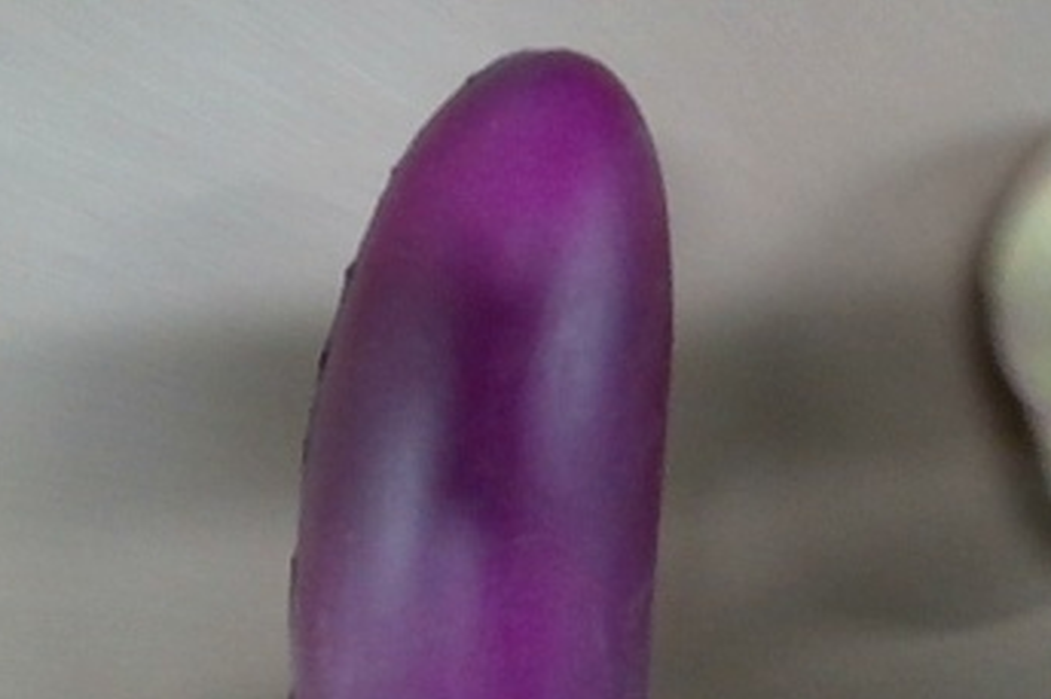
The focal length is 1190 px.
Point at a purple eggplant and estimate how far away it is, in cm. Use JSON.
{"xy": [481, 462], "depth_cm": 11.7}
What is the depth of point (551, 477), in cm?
11.8
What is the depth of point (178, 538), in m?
0.181
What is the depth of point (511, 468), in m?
0.117
